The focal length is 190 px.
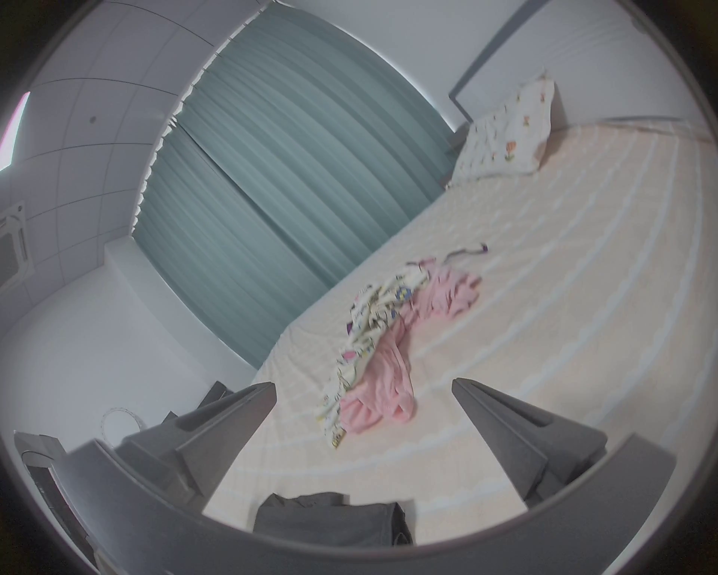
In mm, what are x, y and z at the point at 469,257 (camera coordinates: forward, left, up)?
(418, -263, 72)

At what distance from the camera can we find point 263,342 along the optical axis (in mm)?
2130

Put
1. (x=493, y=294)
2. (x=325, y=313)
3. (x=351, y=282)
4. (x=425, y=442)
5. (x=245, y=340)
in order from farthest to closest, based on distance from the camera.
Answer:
(x=245, y=340) > (x=351, y=282) > (x=325, y=313) > (x=493, y=294) > (x=425, y=442)

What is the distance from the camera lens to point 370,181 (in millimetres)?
1365

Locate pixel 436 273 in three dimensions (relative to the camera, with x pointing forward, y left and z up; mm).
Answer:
(364, -154, 28)

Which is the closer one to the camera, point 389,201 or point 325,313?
point 325,313

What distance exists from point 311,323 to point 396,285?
2.473ft

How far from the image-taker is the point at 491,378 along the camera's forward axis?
200 mm

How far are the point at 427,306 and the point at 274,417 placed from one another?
565mm

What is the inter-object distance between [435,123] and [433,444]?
1802 mm

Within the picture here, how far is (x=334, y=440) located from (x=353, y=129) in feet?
5.63

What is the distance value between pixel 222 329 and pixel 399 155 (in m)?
2.66

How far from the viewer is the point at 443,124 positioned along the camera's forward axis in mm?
1139

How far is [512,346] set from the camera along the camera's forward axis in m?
0.21

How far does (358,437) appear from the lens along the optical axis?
27.6 cm

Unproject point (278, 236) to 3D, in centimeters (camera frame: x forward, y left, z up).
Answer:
(157.5, 69.6, 44.4)

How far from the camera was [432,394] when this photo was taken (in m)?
0.25

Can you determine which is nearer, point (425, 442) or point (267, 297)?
point (425, 442)

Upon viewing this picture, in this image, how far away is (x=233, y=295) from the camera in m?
1.89

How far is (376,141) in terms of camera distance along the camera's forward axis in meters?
1.24

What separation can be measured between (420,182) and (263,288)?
1.70 m

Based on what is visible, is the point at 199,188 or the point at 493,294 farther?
the point at 199,188

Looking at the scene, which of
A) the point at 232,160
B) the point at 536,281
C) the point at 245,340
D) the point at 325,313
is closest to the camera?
the point at 536,281
